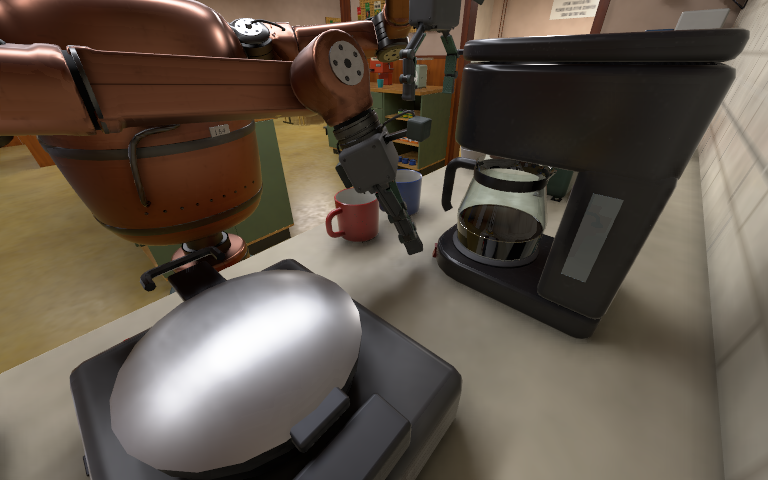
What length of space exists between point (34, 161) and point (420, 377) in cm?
635.3

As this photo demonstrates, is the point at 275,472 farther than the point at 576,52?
No

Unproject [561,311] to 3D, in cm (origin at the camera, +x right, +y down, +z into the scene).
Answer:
(21.9, 8.8, 36.0)

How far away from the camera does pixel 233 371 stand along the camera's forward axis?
0.635ft

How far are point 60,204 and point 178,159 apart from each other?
3.58 metres

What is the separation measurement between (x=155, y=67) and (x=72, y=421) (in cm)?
35.8

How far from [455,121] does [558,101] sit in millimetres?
3404

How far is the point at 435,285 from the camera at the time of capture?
452mm

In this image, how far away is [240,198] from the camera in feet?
2.39

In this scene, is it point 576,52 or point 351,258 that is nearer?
point 576,52

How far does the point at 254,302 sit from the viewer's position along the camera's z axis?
248mm

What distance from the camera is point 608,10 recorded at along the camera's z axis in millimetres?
2222

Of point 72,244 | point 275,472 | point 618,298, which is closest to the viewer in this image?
point 275,472

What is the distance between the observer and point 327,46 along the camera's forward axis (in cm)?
31.9

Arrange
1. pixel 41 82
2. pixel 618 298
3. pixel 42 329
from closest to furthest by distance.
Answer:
pixel 41 82, pixel 618 298, pixel 42 329

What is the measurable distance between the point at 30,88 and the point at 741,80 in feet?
5.10

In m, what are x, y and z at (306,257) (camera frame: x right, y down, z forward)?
(-0.138, 0.031, 0.519)

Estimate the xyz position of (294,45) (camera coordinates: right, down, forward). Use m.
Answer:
(-0.222, -0.483, 0.724)

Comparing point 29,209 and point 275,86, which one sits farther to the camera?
point 29,209

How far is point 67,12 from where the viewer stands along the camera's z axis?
435 mm

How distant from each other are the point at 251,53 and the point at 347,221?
0.51m

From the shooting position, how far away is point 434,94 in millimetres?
3038

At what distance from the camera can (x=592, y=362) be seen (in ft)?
1.10
